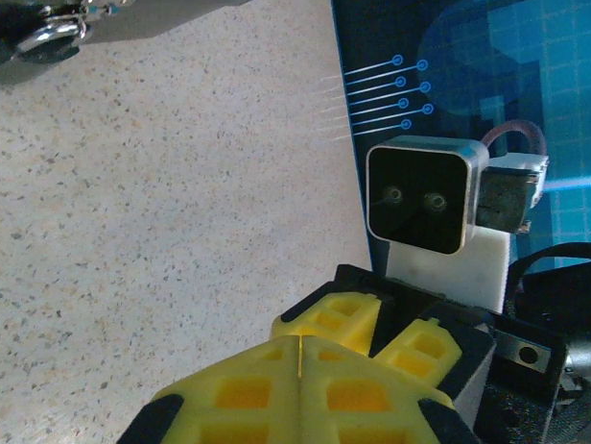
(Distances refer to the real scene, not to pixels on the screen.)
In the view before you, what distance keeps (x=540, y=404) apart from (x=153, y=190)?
227 mm

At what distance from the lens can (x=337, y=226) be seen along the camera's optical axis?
21.74 inches

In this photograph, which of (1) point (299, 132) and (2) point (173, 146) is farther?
(1) point (299, 132)

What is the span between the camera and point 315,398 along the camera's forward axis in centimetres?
6.3

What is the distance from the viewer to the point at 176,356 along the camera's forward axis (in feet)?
0.810

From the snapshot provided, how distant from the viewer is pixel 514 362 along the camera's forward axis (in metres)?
0.139

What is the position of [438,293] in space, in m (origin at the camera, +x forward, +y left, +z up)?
(0.157, -0.060, -0.030)

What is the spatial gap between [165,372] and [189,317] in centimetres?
3.9

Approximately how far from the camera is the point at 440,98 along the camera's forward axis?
2.072ft

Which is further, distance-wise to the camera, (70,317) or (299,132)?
(299,132)

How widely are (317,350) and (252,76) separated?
1.123ft

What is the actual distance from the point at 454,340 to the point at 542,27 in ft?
2.085

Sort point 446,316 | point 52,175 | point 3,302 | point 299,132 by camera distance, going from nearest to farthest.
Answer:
1. point 446,316
2. point 3,302
3. point 52,175
4. point 299,132

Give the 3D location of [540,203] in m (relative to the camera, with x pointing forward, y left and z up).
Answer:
(0.602, -0.397, 0.030)

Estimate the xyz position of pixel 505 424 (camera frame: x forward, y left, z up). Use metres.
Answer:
(0.135, -0.076, -0.074)

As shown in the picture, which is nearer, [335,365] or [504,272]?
[335,365]

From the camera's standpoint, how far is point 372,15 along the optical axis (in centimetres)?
65.0

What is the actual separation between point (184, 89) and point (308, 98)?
0.822 feet

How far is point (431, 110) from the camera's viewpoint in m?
0.641

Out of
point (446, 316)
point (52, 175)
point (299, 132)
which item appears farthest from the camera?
point (299, 132)

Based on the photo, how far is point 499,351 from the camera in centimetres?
14.2

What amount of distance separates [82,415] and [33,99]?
0.159 metres

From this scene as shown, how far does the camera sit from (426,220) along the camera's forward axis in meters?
0.146
